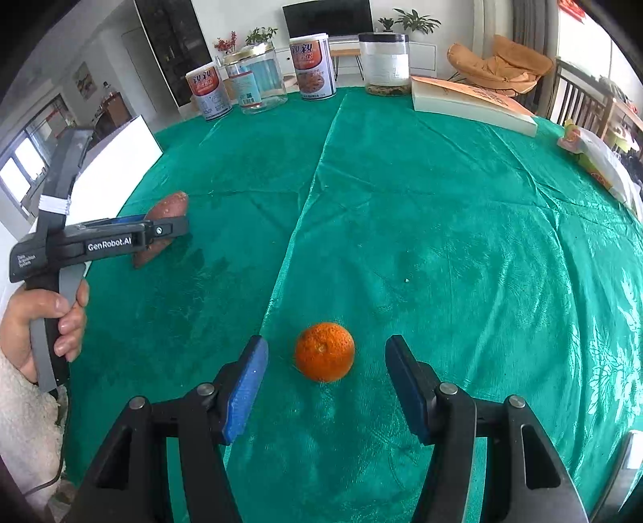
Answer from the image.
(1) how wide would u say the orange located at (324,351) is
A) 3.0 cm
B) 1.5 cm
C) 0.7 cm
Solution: A) 3.0 cm
